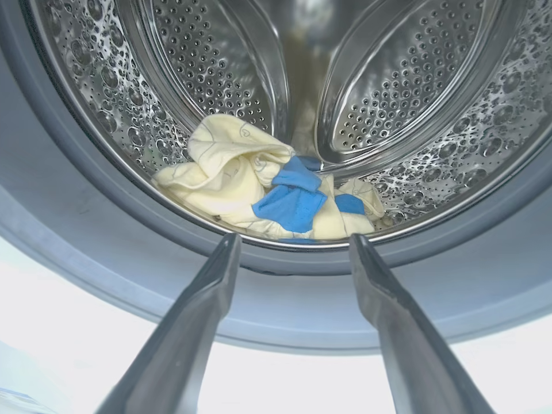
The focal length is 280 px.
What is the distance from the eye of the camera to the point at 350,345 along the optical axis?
16.7cm

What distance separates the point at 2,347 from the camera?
19.2cm

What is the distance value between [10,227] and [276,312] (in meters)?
0.15

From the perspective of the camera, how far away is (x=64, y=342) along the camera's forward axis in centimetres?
20.2

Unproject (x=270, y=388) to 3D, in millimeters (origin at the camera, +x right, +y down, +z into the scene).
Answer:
(-4, 143, 222)

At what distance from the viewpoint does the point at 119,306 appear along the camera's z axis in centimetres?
16.9

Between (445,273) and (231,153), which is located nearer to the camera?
(445,273)

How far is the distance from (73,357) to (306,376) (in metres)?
0.17

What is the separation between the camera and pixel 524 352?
15.0cm

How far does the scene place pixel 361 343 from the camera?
16.5cm

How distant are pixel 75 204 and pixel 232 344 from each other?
0.12 metres

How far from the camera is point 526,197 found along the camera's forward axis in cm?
14.4

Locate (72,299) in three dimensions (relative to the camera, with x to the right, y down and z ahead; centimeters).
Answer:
(-12.0, 5.5, 17.1)

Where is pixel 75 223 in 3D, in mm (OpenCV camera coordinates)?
(-106, 9, 152)

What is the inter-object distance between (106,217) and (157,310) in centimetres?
6.3

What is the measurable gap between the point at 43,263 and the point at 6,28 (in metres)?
0.11

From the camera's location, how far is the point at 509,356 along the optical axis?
0.15 meters

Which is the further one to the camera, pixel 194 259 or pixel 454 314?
pixel 194 259

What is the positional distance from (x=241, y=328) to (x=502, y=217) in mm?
171

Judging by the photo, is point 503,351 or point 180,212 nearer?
point 503,351

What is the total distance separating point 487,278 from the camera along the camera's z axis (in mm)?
140
